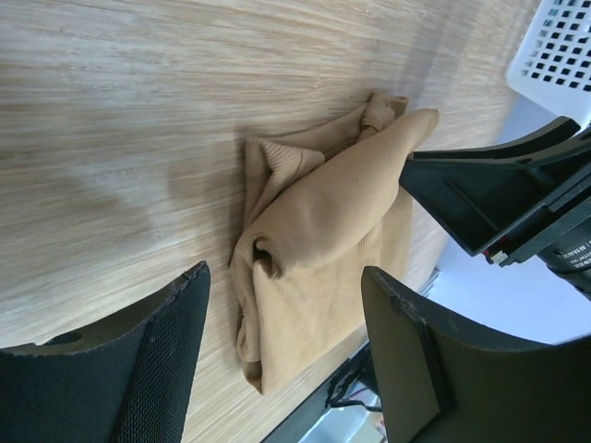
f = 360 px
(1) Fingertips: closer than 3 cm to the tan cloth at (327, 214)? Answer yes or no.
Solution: no
